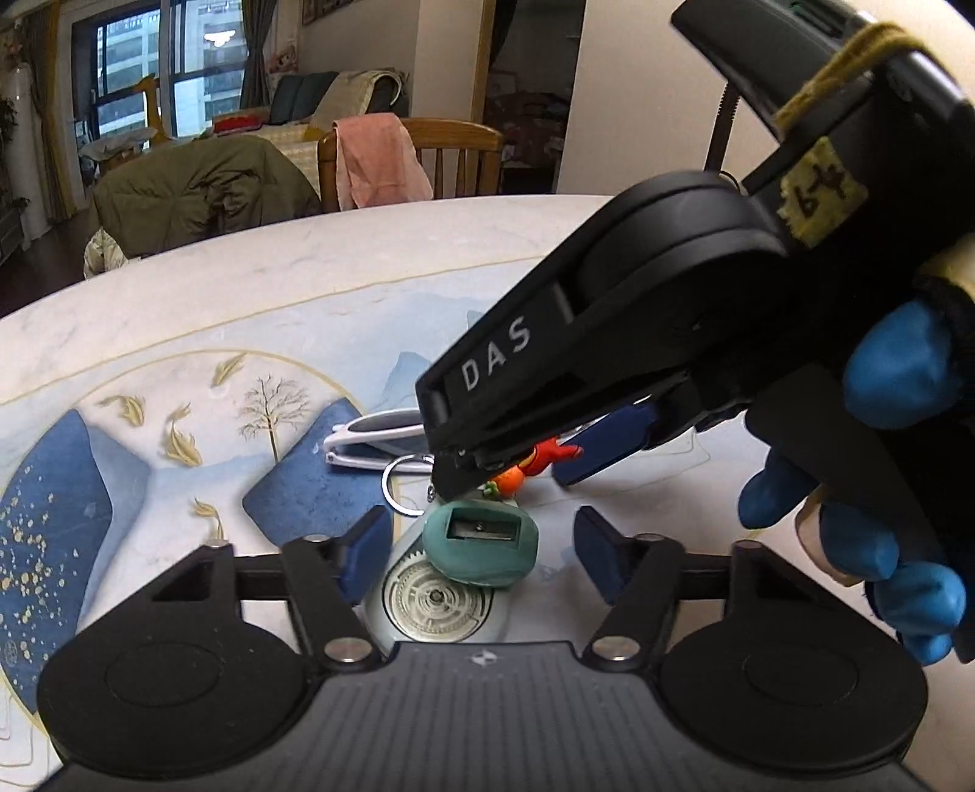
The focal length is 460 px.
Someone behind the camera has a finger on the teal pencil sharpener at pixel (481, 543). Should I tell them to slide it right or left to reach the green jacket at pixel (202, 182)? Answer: Left.
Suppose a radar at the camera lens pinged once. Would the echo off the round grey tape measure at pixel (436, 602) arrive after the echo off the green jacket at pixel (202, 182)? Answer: No.
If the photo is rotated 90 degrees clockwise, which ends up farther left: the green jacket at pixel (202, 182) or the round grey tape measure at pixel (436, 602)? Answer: The round grey tape measure.
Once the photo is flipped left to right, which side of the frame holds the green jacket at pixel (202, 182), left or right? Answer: Right.
